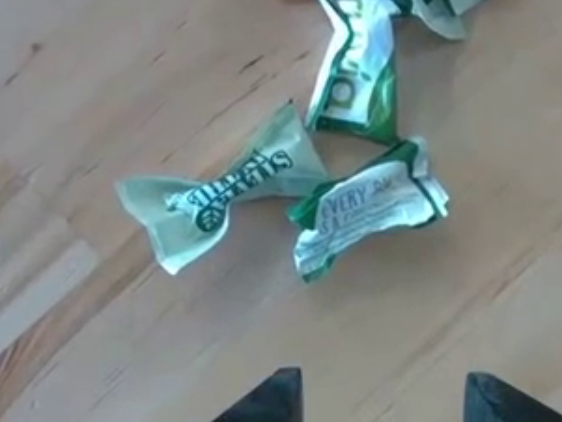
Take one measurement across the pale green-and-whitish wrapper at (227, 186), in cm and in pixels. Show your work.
Actual size ≈ 5.4 cm
Edge pixels: (146, 227), (310, 146)
Size in the image = √((310 − 146)² + (227 − 146)²) = 183 px
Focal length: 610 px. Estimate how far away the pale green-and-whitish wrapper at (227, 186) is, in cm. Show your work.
Depth = focal length × actual size ÷ size in the image = 610 × 5.4 ÷ 183 = 18.0 cm
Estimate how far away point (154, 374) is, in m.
0.189
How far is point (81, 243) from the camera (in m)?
0.181
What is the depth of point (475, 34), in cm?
19.3
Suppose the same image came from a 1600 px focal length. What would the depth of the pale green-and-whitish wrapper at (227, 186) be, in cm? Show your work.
Depth = focal length × actual size ÷ size in the image = 1600 × 5.4 ÷ 183 = 47.2 cm
